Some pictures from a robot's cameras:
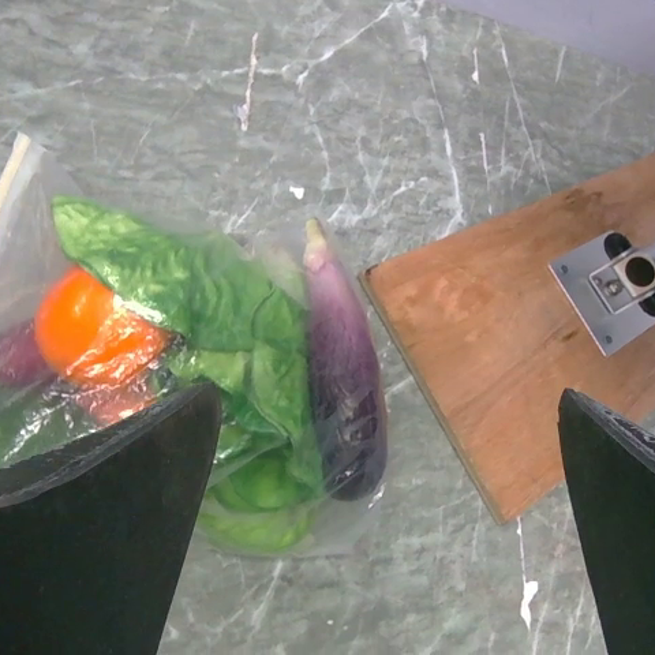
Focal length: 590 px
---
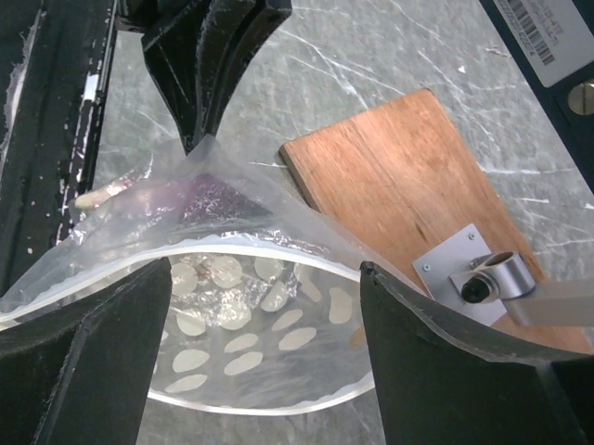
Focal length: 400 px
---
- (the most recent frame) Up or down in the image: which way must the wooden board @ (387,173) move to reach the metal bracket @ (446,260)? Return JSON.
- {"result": "down"}
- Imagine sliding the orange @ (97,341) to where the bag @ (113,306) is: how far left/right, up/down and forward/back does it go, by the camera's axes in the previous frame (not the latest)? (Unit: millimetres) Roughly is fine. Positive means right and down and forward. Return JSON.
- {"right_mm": 9, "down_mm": -16, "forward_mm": -4}
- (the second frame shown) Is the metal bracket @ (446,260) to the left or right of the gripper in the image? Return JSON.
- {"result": "right"}
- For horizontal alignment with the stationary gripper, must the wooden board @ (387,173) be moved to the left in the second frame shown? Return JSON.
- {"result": true}
